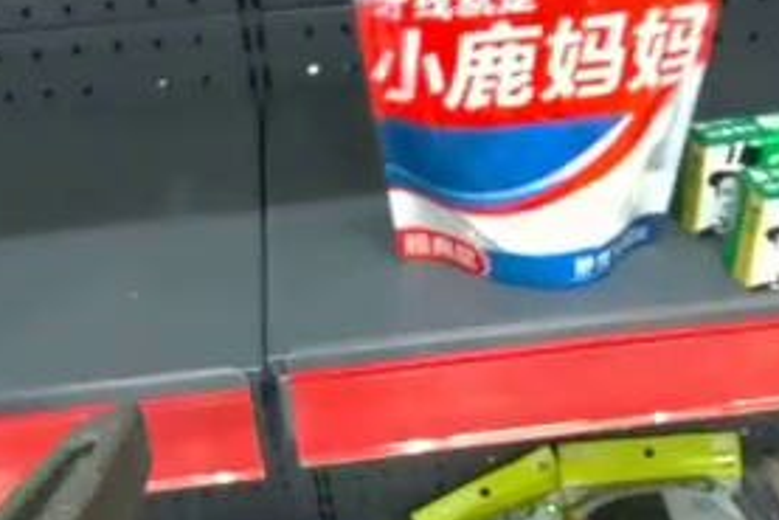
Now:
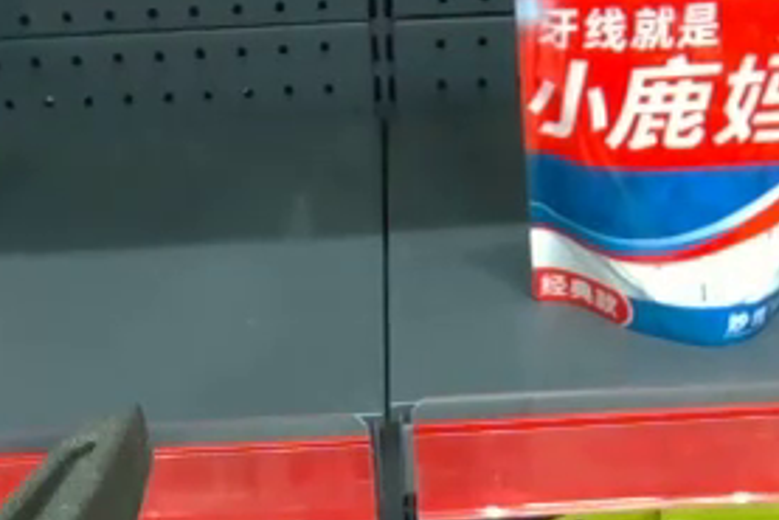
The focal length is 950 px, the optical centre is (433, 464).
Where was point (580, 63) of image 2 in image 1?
[414, 31]
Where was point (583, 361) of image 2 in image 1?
[446, 309]
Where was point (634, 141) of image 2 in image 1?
[469, 102]
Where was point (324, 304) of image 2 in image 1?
[206, 275]
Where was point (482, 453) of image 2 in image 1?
[356, 398]
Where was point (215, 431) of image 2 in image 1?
[103, 393]
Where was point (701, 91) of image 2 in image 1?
[525, 52]
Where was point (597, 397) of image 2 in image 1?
[459, 339]
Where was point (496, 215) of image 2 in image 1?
[366, 186]
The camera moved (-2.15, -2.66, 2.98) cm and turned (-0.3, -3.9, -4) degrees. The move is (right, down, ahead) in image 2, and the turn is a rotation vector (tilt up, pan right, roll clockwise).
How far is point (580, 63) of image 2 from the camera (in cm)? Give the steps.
Match in image 1: (414, 31)
Lens distortion: small
With the camera's turn undone = (414, 31) rotated by (0.3, 3.9, 4) degrees = (509, 26)
Parallax in x = 509 - 580 = -71 px
Pixels from centre = 509 - 433 = 76 px
Depth = (focal length · move right - pixels from centre · move ahead) / parallax = (950 · (-2.15) - 76 · 2.98) / (-71) = (-2042.5 - 226.48) / (-71) = -2268.98 / (-71) = 32.0 cm
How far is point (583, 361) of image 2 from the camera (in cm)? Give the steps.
Match in image 1: (446, 309)
Lens distortion: small
With the camera's turn undone = (446, 309) rotated by (0.3, 3.9, 4) degrees = (522, 307)
Parallax in x = 522 - 583 = -61 px
Pixels from centre = 522 - 433 = 89 px
Depth = (focal length · move right - pixels from centre · move ahead) / parallax = (950 · (-2.15) - 89 · 2.98) / (-61) = (-2042.5 - 265.22) / (-61) = -2307.72 / (-61) = 37.8 cm
